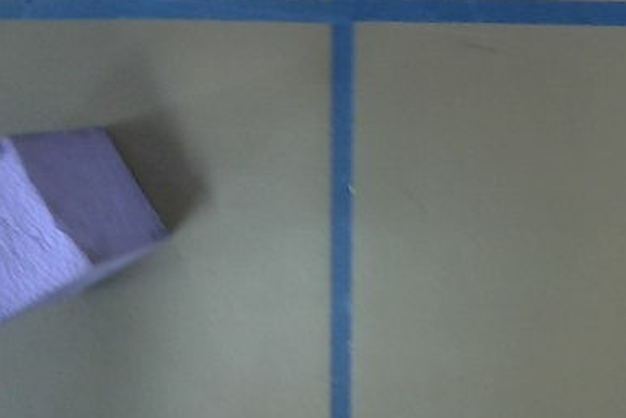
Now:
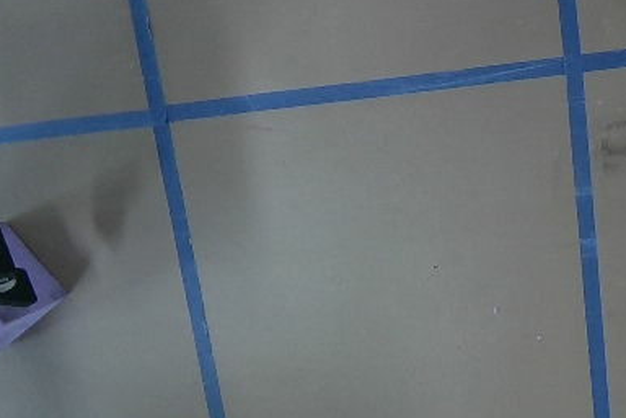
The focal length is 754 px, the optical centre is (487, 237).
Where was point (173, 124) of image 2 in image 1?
[360, 25]
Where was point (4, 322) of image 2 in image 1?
[92, 263]
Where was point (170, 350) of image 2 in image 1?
[296, 330]
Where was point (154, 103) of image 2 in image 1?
out of view
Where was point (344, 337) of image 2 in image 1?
[536, 347]
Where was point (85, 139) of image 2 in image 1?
[232, 26]
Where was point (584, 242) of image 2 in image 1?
out of view
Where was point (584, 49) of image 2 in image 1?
out of view
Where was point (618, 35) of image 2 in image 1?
out of view
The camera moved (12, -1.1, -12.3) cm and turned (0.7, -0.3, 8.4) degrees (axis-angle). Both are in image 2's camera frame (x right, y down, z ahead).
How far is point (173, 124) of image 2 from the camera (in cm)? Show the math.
Same point in image 1: (360, 25)
Lens distortion: small
Without the rotation = (360, 25) rotated by (-0.7, 0.3, -8.4) degrees = (336, 55)
Disparity in x = 336 - 173 = 163 px
Pixels from centre = 336 - 487 = -151 px
Depth = (focal length * move right - pixels from centre * move ahead) / disparity = (754 * 12 - (-151) * (-12.3)) / 163 = (9048 - 1857.3) / 163 = 7190.7 / 163 = 44.1 cm
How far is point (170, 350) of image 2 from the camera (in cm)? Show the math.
Same point in image 1: (296, 330)
Lens distortion: small
Without the rotation = (296, 330) rotated by (-0.7, 0.3, -8.4) degrees = (316, 366)
Disparity in x = 316 - 170 = 146 px
Pixels from centre = 316 - 487 = -171 px
Depth = (focal length * move right - pixels from centre * move ahead) / disparity = (754 * 12 - (-171) * (-12.3)) / 146 = (9048 - 2103.3) / 146 = 6944.7 / 146 = 47.6 cm
